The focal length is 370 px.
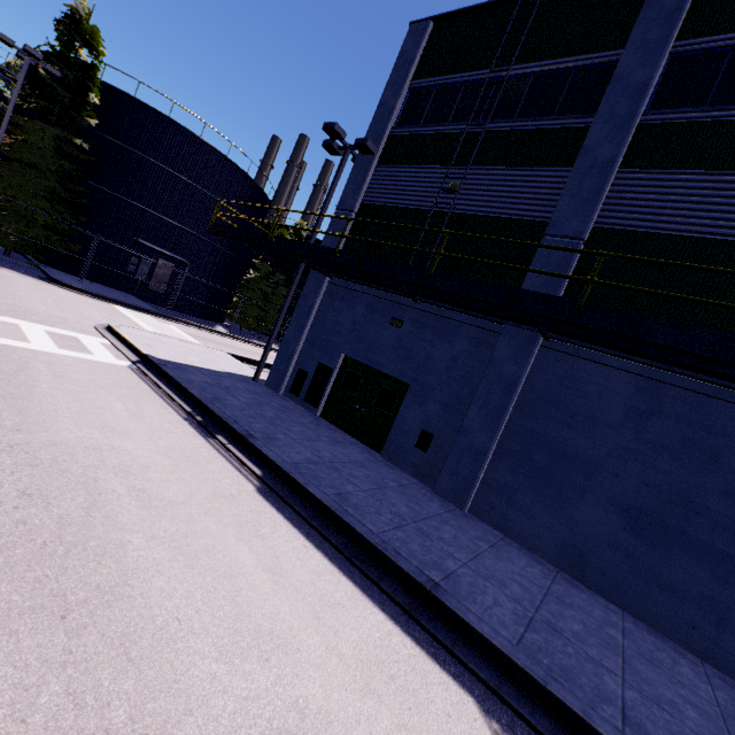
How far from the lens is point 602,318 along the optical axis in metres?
6.07

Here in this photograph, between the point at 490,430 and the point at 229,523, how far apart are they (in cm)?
660

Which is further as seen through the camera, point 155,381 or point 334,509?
point 155,381

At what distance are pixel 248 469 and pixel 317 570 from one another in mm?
2886

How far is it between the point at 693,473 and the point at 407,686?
7.03 m

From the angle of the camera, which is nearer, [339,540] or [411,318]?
[339,540]

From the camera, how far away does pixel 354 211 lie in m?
13.8

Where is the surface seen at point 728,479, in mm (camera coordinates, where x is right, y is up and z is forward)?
(6880, -2133, 7000)

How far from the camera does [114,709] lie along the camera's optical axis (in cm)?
271

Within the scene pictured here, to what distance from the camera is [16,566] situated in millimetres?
3461

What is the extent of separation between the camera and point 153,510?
5023 mm

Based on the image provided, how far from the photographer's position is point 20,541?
3.73 metres

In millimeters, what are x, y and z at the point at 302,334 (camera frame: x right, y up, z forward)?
(-2477, 1250, 14031)

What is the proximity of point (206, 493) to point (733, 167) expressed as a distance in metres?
12.4

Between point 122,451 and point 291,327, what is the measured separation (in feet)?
29.1

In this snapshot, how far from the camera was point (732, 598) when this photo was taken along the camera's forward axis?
668cm

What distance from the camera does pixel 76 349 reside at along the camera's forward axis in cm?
1031

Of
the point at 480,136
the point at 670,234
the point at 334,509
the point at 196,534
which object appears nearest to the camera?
the point at 196,534

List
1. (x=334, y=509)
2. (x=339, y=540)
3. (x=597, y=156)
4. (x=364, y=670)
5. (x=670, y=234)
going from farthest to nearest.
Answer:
(x=597, y=156), (x=670, y=234), (x=334, y=509), (x=339, y=540), (x=364, y=670)

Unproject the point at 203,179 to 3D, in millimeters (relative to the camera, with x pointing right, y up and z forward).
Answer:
(-11954, 13715, 26844)

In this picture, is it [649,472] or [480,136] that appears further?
[480,136]

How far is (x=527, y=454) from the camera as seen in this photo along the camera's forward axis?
9.02 meters

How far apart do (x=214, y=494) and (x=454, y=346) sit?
7.36 metres
